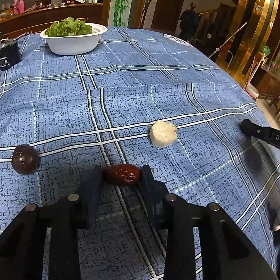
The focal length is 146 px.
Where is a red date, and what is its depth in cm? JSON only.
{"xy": [122, 174], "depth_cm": 11.2}
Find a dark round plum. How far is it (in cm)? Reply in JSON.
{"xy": [25, 159], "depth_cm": 10.3}
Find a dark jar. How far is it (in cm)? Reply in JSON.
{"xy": [7, 55], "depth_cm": 20.1}
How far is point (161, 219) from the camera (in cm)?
6.2
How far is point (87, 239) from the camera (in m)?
0.087
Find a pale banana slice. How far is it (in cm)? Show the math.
Pixel: (162, 134)
Opposite edges: (149, 134), (177, 134)
Size in pixels = 177 - 149 = 28 px
True size ~ 3.0 cm
Depth = focal length * true size / size in pixels = 146 * 3.0 / 28 = 15.6 cm
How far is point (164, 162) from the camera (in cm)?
14.0
